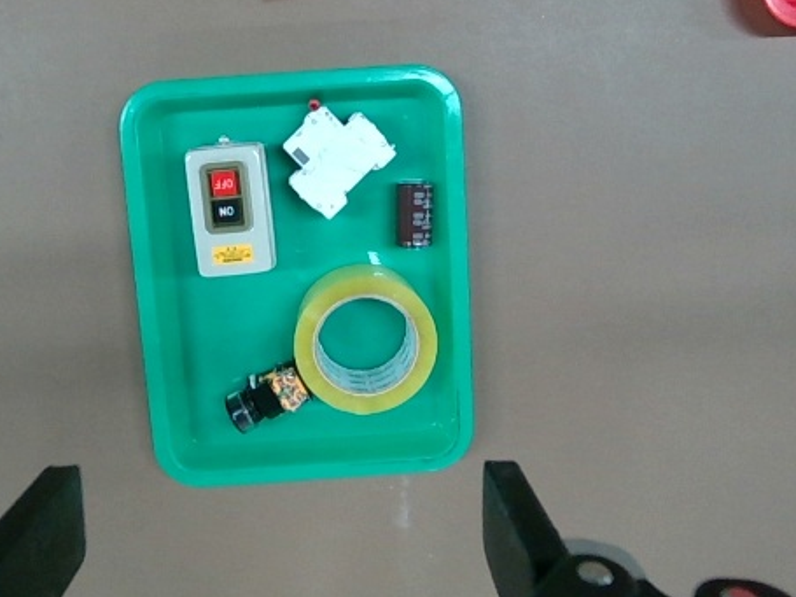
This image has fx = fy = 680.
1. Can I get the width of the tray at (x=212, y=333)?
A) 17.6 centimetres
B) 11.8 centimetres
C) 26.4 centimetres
C)
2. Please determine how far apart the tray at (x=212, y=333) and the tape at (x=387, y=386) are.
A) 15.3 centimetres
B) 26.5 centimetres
A)
